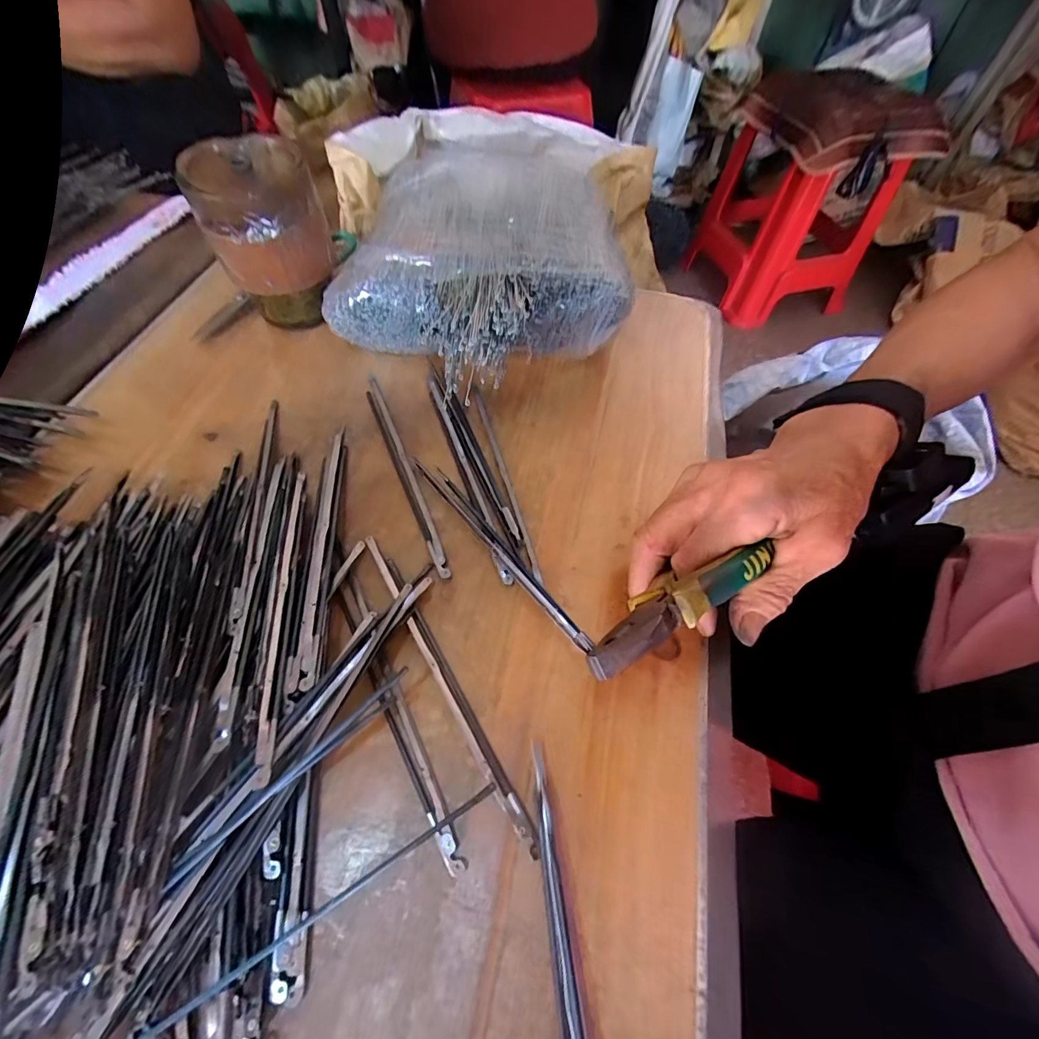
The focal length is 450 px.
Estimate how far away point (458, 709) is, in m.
0.24
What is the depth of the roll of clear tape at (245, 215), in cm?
34.1
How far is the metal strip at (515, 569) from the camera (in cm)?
27.7
